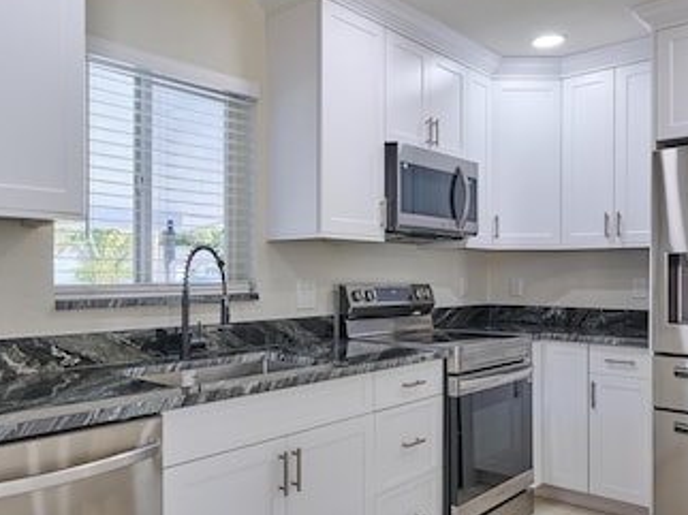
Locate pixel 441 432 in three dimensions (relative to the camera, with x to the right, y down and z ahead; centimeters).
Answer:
(42, 75, 270)

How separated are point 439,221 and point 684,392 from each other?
134 centimetres

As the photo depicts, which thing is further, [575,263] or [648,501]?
[575,263]

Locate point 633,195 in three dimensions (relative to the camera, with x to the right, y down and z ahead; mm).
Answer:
(1549, -328, 3378)

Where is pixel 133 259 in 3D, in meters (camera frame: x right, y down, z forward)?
(-0.79, 0.01, 2.46)

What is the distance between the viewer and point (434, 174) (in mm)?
3126

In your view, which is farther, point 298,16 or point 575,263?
point 575,263

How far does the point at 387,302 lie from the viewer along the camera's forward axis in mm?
3285

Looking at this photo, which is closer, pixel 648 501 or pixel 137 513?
pixel 137 513

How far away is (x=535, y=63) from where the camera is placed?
3.71 meters

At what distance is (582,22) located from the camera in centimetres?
319

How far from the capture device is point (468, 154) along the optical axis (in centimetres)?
348

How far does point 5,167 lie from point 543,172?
2846 mm

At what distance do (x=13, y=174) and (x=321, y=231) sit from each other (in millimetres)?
1188

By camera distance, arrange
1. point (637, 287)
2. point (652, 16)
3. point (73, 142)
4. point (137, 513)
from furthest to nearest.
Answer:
point (637, 287), point (652, 16), point (73, 142), point (137, 513)

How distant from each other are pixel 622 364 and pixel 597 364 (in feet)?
0.43

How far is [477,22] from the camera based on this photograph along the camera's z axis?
3198mm

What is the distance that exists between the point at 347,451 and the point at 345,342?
83 cm

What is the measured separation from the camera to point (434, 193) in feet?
10.2

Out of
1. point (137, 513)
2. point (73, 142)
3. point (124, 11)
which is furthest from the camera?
point (124, 11)

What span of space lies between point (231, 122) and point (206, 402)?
145 centimetres

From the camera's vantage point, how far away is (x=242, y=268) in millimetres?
2831

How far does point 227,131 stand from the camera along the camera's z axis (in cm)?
280
